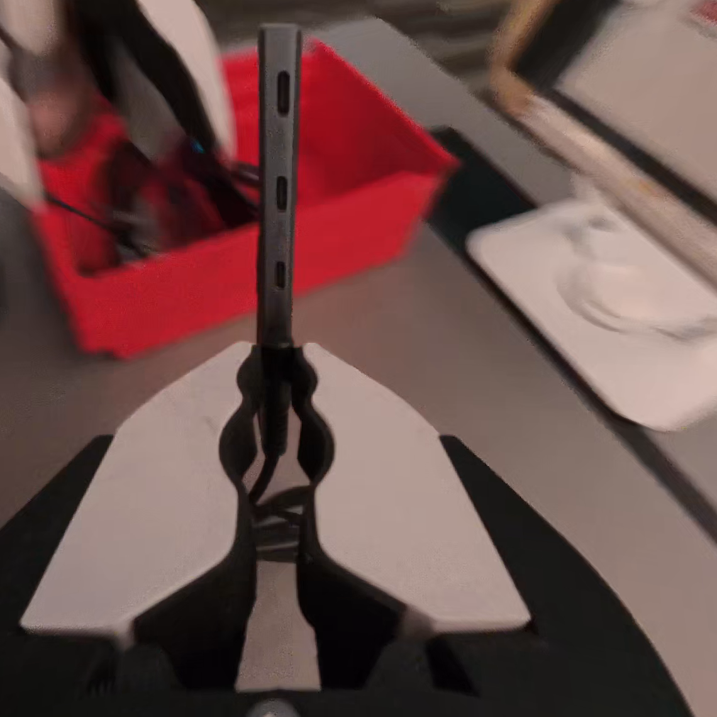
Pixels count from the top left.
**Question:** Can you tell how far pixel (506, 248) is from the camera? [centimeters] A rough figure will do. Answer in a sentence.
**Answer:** Relative to the camera, pixel (506, 248) sits at a depth of 50cm.

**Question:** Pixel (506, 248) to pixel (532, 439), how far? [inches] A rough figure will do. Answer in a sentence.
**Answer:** The distance from pixel (506, 248) to pixel (532, 439) is 8in.

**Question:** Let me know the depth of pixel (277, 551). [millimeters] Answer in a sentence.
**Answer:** Looking through the camera, pixel (277, 551) is about 311mm away.

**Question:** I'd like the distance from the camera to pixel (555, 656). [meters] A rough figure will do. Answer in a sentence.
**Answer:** Pixel (555, 656) has a depth from the camera of 0.06m.

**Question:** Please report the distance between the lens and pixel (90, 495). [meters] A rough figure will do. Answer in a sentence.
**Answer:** Along the camera's viewing axis, pixel (90, 495) is 0.08m out.

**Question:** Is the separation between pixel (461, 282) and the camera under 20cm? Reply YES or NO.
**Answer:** NO

